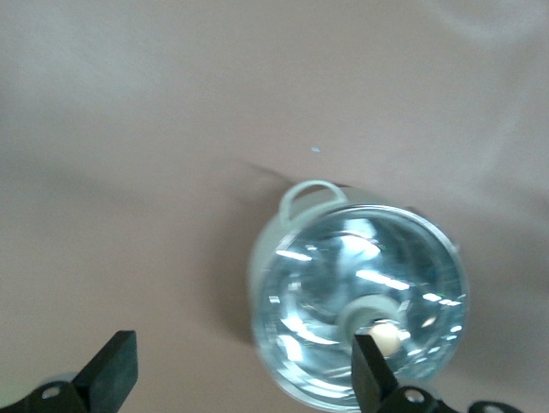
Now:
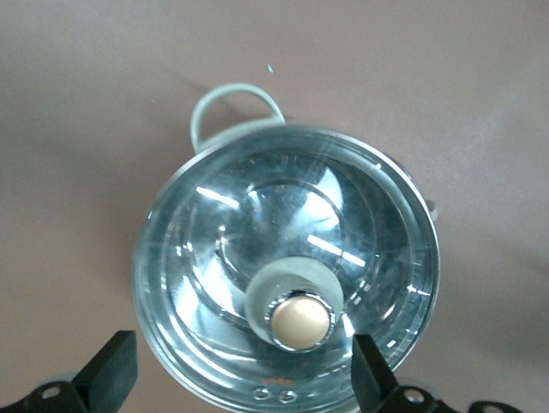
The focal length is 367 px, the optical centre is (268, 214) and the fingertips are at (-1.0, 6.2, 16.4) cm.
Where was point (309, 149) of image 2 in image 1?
[365, 218]
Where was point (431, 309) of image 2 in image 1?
[465, 319]
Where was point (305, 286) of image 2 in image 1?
[378, 315]
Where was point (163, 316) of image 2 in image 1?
[280, 354]
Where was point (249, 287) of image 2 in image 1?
[338, 321]
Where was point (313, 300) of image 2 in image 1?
[386, 323]
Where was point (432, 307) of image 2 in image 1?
[466, 317]
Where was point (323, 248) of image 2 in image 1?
[381, 283]
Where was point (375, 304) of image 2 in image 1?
[417, 317]
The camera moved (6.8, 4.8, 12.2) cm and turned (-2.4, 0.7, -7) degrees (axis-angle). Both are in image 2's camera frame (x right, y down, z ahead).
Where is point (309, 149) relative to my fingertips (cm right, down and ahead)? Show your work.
Same point in image 1: (365, 218)
Lens distortion: small
With the camera's turn undone = (365, 218) rotated by (2.4, -0.7, 7) degrees = (360, 214)
Parallax in y = 214 − 149 = 65 px
Pixels from centre = 214 − 214 = 0 px
Depth = (focal length × move down − pixels from centre × move ahead) ÷ parallax = (367 × 4.8 − 0 × 12.2) ÷ 65 = (1761.6 − 0) ÷ 65 = 1761.6 ÷ 65 = 27.1 cm
Right of the camera = (x − centre x) × depth ÷ focal length = (309 − 268) × 27.1 ÷ 367 = 3.0 cm
Down from the camera = (y − centre y) × depth ÷ focal length = (149 − 214) × 27.1 ÷ 367 = -4.8 cm
Offset = (right, down, depth) − fingertips = (3.0, -4.8, 27.1) − (-1.0, 6.2, 16.4) = (4.0, -11.0, 10.7) cm
Would closing now pinch that exact spot? no
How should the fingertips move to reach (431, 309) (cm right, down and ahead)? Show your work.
Same point in image 1: (465, 319)
Lens distortion: small, but the shift is too small to rely on once the turn is undone
Estimated depth ≈ 29.5 cm
Right of the camera ≈ 13.3 cm
Down from the camera ≈ 7.7 cm
Offset = (right, down, depth) − fingertips = (13.3, 7.7, 29.5) − (-1.0, 6.2, 16.4) = (14.3, 1.5, 13.1) cm
Would closing now pinch that exact spot? no
